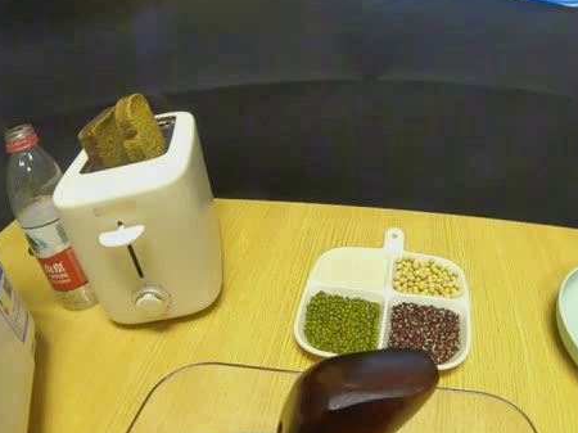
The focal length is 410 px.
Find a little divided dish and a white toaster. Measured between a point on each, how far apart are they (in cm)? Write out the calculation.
Little divided dish: at (355, 271), depth ≈ 40.8 cm
White toaster: at (138, 207), depth ≈ 28.6 cm
Difference across the image ≈ 18.2 cm
Depth difference = 40.8 - 28.6 = 12.2 cm
Total distance = sqrt(difference across the image^2 + depth difference^2) = sqrt(18.2^2 + 12.2^2) = 21.9 cm
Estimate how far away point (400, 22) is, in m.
0.423
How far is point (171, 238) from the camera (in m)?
0.315
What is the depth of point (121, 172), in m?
0.292
